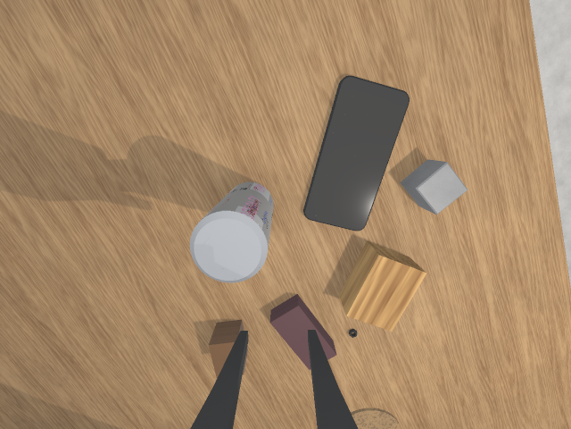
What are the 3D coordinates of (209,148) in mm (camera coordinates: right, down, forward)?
(-84, -72, 286)

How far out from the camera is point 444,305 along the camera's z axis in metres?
0.343

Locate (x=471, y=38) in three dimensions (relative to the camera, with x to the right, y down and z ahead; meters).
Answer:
(0.186, -0.175, 0.260)

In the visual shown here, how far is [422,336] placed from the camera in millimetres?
356

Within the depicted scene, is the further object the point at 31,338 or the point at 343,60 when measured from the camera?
the point at 31,338

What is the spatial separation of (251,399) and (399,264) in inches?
11.60

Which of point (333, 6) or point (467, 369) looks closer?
point (333, 6)

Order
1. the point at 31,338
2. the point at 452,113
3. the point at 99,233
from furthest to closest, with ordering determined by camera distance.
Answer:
the point at 31,338
the point at 99,233
the point at 452,113

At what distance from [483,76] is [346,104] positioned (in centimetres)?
14.5

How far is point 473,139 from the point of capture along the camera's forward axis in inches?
11.29

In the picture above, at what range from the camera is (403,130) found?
28.3 centimetres

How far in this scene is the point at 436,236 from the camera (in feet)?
1.040

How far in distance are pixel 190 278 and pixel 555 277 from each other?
0.466 metres

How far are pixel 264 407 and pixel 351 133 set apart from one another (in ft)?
1.312

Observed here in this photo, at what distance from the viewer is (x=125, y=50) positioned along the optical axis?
260mm

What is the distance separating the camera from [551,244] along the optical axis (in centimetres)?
32.2

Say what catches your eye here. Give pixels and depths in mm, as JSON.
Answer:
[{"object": "can", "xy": [235, 234], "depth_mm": 171}, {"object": "cube", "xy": [434, 186], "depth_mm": 261}, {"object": "nut", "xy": [352, 334], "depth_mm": 352}, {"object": "phone", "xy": [355, 152], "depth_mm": 281}, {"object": "block", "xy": [380, 286], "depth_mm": 288}]

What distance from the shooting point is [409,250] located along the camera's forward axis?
1.055 ft
